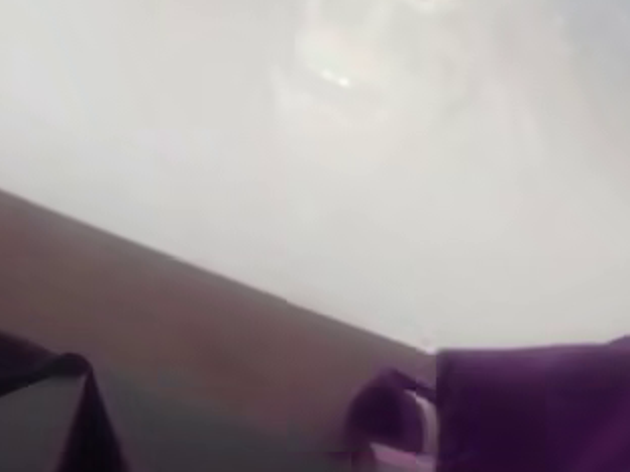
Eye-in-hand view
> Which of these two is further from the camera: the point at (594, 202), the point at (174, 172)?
Farther: the point at (594, 202)
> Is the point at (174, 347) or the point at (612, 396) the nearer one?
Pretty sure it's the point at (612, 396).
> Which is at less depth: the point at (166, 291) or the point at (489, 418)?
It's the point at (489, 418).
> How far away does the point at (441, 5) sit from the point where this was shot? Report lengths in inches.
13.1 inches.
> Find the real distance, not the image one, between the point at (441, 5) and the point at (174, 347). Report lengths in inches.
Estimated: 8.2 inches.
